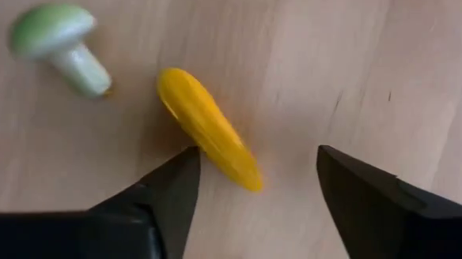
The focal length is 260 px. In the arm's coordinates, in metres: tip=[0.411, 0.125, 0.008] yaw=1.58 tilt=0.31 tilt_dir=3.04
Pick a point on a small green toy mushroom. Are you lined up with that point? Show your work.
Small green toy mushroom: pixel (50, 29)
Where the gripper would land: (254, 160)
Error right in the picture ~ -0.072 m
Error up in the picture ~ 0.049 m
Picture right, in the arm's axes = (cos(yaw), sin(yaw)) = (cos(1.58), sin(1.58)) = (-0.009, 1.000)
Picture up, in the arm's axes = (-sin(yaw), cos(yaw)) = (-1.000, -0.009)
Move = error right * picture right + error up * picture up = -0.072 * (-0.009, 1.000) + 0.049 * (-1.000, -0.009) = (-0.048, -0.072) m
Target = tip + move = (0.411, 0.125) + (-0.048, -0.072) = (0.363, 0.053) m
Distance to move = sqrt((-0.048)**2 + (-0.072)**2) = 0.087 m
Lined up (within 0.02 m)? 0.087 >= 0.02, so no
